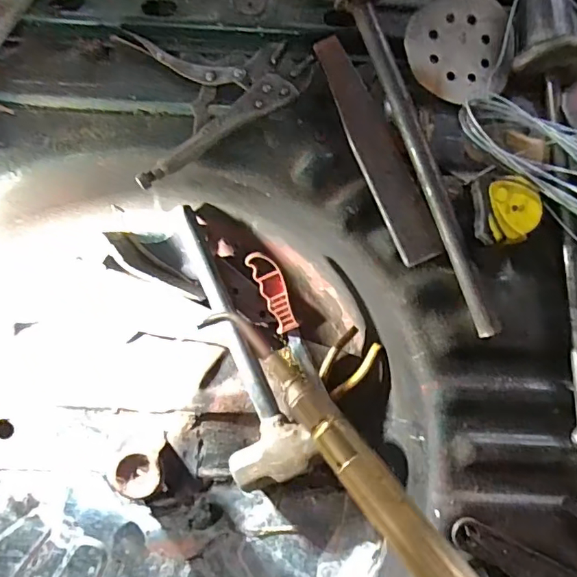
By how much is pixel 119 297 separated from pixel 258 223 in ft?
0.624

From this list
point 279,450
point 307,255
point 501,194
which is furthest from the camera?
point 307,255

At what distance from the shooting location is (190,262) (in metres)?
0.634

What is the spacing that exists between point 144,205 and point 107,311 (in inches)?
5.53

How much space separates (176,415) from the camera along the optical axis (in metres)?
0.602

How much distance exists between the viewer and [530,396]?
0.507 metres

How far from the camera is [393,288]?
1.716 feet

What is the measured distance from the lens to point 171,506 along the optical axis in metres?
0.599

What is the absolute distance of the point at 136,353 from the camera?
63.6cm

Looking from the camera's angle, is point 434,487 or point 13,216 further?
point 13,216

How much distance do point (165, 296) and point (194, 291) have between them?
0.037m

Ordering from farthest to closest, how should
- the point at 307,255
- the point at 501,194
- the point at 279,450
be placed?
the point at 307,255 > the point at 279,450 > the point at 501,194

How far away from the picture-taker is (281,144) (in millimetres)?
540

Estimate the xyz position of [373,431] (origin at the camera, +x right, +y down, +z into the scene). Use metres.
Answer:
(0.104, 0.175, 0.624)

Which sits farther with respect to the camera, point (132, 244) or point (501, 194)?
point (132, 244)

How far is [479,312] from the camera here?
49.7 centimetres

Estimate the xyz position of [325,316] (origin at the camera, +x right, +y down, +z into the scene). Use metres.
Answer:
(0.047, 0.035, 0.647)

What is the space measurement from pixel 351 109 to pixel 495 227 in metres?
0.186

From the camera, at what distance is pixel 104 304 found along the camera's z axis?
625 millimetres

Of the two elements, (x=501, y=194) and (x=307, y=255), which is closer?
(x=501, y=194)

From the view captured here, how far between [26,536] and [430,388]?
49.8 centimetres

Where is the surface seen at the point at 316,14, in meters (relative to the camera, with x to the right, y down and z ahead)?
(0.031, -0.303, 0.563)

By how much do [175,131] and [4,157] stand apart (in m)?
0.175
